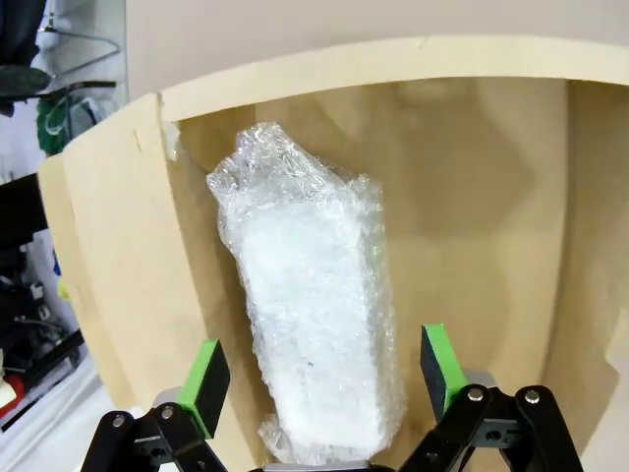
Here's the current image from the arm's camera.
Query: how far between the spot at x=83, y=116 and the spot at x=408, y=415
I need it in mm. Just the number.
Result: 1438
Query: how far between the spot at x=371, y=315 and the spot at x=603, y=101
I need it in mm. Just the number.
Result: 146
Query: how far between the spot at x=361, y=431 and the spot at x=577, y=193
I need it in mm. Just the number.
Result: 172
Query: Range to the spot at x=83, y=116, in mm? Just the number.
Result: 1102
